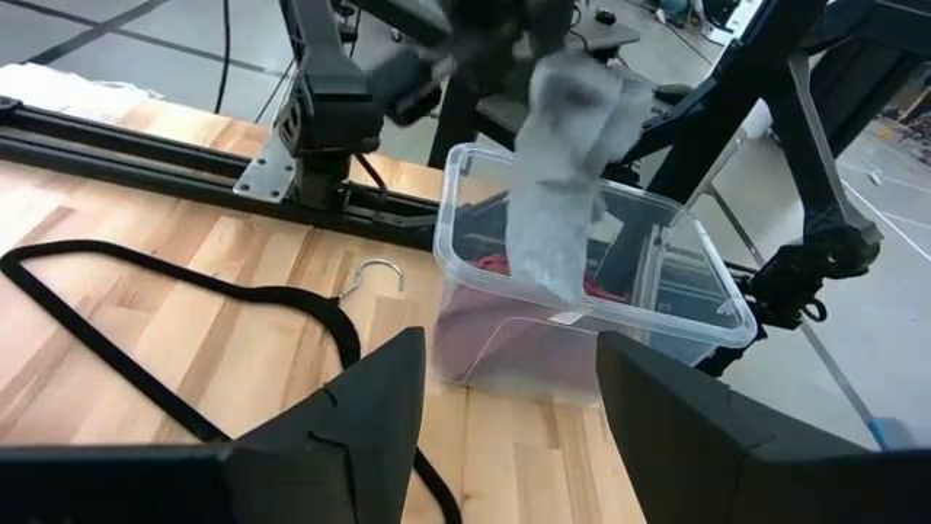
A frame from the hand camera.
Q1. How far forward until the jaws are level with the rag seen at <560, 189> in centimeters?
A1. approximately 21.4 centimeters

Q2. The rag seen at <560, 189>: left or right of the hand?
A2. right

